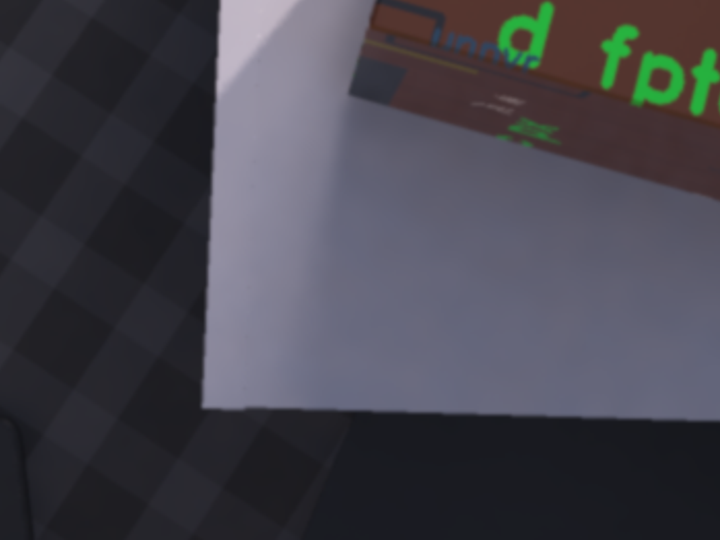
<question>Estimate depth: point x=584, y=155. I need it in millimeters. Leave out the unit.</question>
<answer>300</answer>
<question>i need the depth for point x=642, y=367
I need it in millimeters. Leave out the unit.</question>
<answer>310</answer>
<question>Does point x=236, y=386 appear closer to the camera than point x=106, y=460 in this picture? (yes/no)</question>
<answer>yes</answer>
